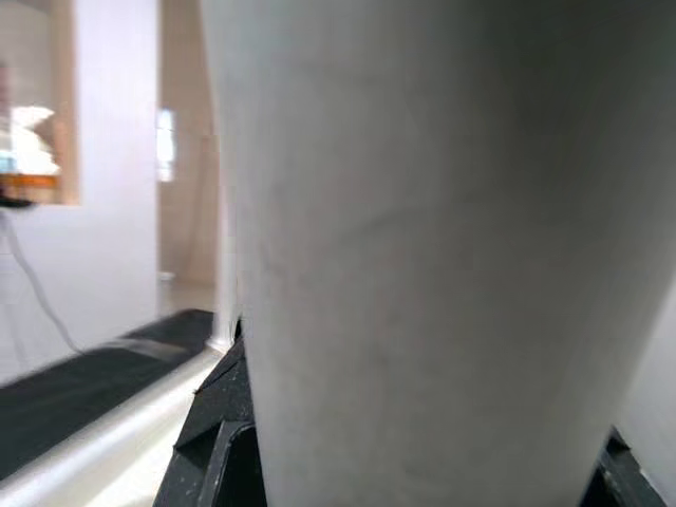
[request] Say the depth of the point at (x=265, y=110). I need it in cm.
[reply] 4.7 cm
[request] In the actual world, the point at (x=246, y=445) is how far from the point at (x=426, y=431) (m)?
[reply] 0.029 m
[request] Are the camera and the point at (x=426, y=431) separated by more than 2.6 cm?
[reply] yes
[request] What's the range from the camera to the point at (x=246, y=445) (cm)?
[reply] 6.6 cm
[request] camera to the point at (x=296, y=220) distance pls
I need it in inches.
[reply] 1.9 in
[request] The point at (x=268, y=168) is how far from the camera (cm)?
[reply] 4.9 cm
